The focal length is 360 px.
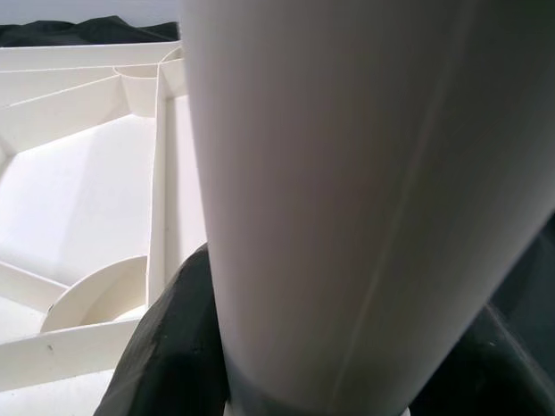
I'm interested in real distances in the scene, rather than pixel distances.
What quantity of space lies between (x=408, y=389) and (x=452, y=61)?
0.052 meters

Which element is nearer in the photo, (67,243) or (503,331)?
(503,331)

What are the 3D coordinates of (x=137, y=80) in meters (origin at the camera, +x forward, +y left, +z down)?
(0.276, 0.108, -0.098)

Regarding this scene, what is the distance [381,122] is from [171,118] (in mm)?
238

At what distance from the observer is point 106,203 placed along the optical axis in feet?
0.661

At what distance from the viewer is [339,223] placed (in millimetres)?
48

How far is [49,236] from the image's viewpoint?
180 mm

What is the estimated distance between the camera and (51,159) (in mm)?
236

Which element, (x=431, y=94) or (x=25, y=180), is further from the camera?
(x=25, y=180)

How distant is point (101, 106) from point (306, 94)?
27.4 centimetres

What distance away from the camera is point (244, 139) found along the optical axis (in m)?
0.046

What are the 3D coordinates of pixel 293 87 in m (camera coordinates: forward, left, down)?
(0.041, -0.002, -0.014)

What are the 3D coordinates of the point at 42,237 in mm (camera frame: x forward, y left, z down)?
(179, 118, 15)

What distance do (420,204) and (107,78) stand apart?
29.6 centimetres

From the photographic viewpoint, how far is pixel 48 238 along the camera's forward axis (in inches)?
7.02

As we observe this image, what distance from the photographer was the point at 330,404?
0.059m

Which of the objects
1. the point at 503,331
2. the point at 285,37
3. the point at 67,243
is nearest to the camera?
the point at 285,37

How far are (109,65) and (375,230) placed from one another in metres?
0.319

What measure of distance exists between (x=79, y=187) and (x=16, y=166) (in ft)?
0.173

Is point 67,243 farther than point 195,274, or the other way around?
point 67,243

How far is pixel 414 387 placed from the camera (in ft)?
0.202

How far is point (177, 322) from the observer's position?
0.059 m

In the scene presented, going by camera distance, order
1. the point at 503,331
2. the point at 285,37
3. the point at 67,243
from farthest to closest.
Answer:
the point at 67,243 → the point at 503,331 → the point at 285,37
